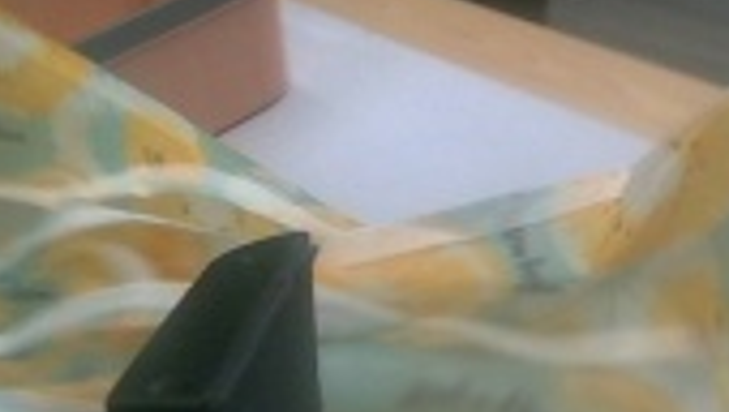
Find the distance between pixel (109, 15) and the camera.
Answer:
66.2 cm
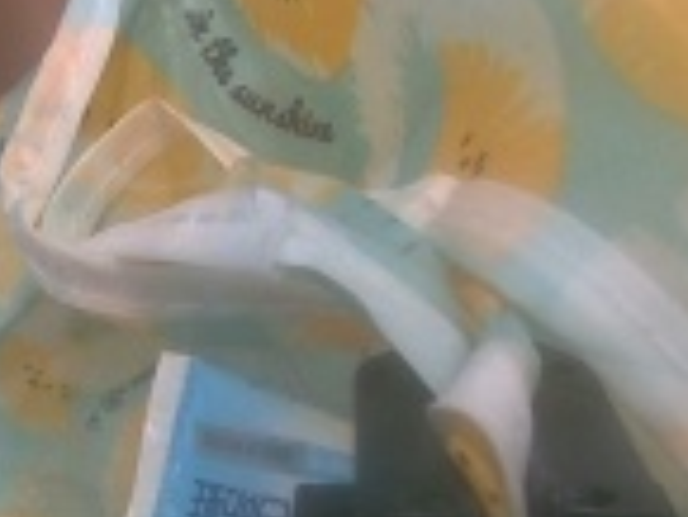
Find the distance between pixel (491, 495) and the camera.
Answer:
8.6 cm
